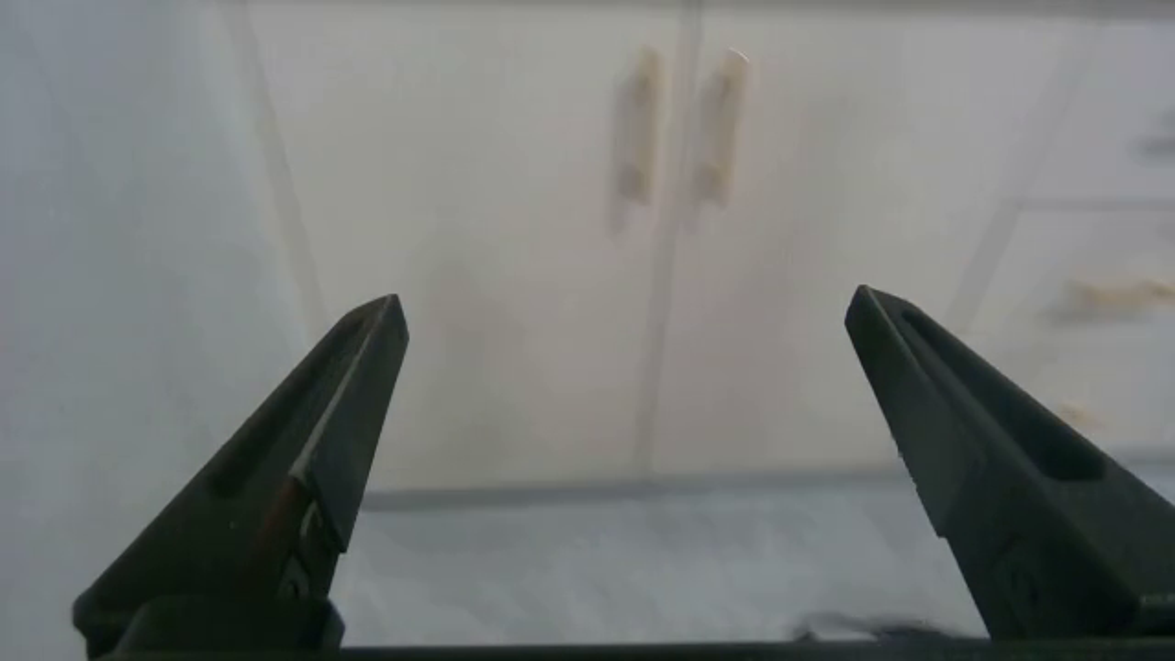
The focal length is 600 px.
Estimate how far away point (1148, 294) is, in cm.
84.4
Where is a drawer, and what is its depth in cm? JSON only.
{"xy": [1084, 281], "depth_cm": 81.3}
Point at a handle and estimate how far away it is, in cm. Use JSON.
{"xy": [737, 65], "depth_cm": 59.3}
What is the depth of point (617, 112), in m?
0.613
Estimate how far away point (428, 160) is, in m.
0.621
